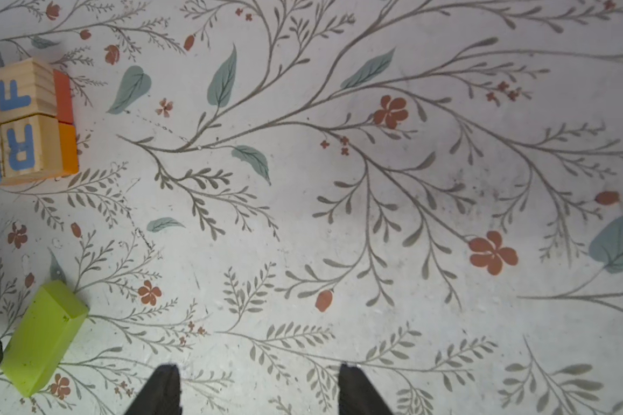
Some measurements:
- Quick check: is the lime green block at (55, 314) too wide for fingers that open to 0.05 metres?
a) No
b) Yes
- a) No
- Determine whether the orange block at (63, 83) is down or up from the lime green block at (55, 314) in the image.
a) down
b) up
- b) up
